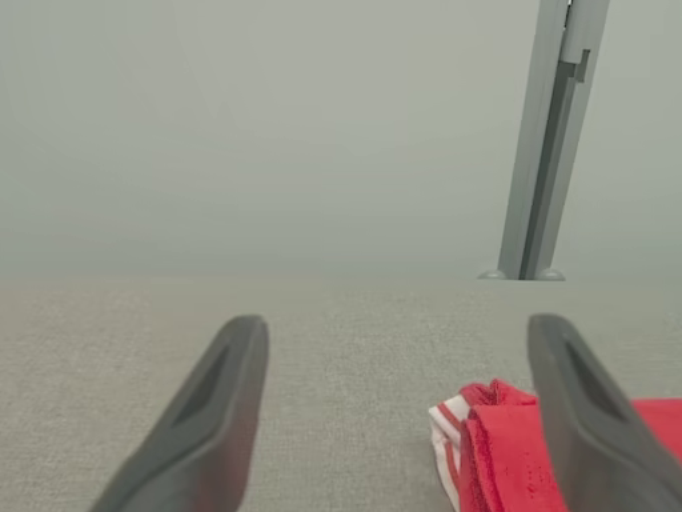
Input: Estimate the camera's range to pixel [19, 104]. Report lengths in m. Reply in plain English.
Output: Around 0.686 m.
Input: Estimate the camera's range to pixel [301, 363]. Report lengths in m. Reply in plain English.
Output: Around 0.351 m.
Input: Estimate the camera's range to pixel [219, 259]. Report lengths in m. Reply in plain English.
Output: Around 0.756 m.
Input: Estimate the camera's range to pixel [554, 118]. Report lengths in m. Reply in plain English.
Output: Around 0.715 m.
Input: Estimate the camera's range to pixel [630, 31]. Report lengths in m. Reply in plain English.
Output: Around 0.669 m.
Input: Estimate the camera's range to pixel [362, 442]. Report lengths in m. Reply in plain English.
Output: Around 0.291 m.
